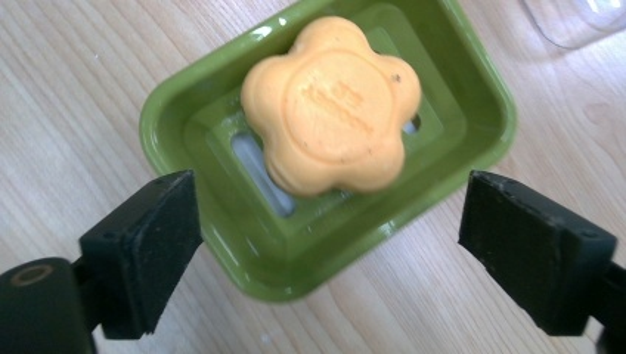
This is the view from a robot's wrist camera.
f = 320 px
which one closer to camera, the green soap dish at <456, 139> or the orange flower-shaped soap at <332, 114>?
orange flower-shaped soap
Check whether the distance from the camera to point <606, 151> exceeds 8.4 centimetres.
yep
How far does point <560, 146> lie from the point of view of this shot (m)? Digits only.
0.16
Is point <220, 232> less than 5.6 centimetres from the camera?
nope
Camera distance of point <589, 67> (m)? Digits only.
0.16
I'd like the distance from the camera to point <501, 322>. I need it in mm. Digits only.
155
